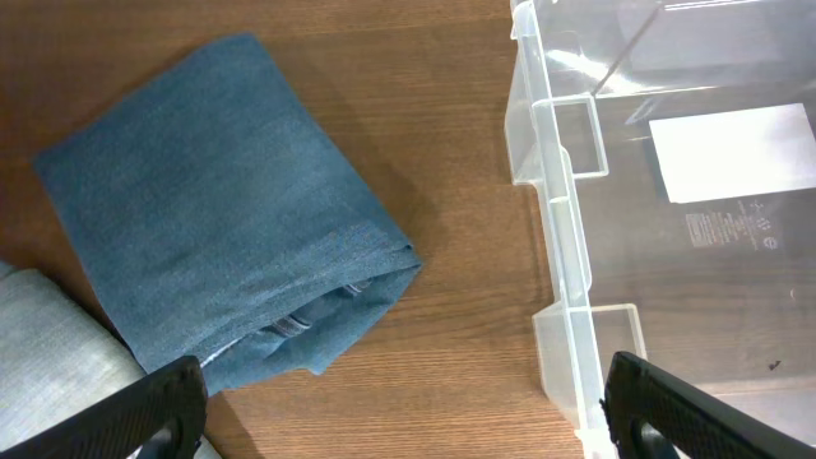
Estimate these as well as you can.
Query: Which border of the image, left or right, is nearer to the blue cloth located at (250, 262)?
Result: left
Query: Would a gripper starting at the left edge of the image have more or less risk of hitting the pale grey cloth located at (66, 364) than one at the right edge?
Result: more
